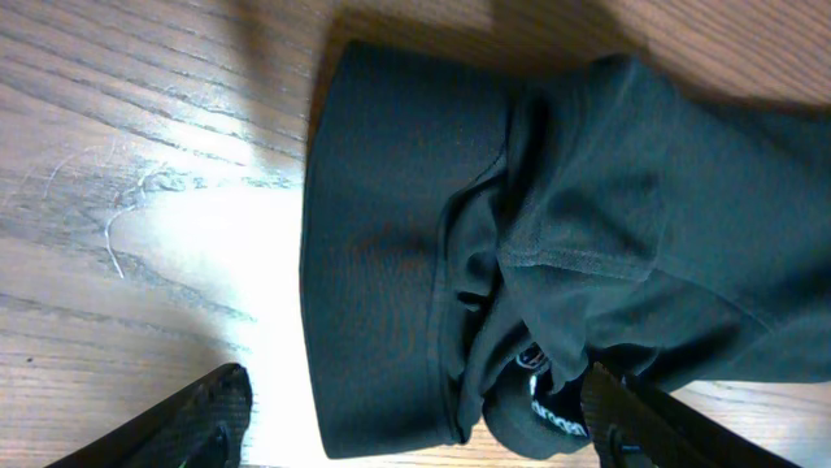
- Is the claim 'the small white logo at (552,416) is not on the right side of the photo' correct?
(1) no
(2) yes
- 1
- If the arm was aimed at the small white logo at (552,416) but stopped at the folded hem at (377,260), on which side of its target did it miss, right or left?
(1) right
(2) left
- 2
